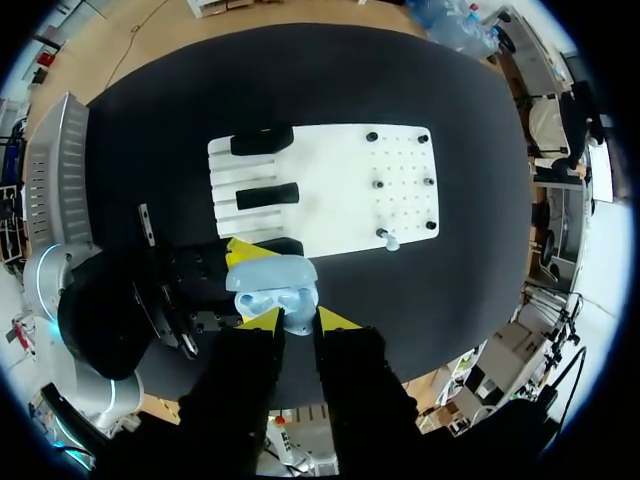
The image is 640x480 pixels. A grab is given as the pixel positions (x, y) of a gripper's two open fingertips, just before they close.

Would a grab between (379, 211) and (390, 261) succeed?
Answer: Yes

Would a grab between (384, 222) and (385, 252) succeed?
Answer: Yes

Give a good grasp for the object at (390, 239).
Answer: [[371, 241], [395, 233]]

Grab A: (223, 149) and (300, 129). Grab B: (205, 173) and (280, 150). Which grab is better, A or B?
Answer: A

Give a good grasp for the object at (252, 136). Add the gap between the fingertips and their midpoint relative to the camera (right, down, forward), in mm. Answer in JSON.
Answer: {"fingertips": [[260, 126], [264, 165]], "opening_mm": 47, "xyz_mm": [-49, -97, 215]}

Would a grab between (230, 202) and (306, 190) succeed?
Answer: Yes

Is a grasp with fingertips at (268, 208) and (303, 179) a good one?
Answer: No

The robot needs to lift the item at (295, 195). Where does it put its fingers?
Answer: [[265, 177], [270, 215]]

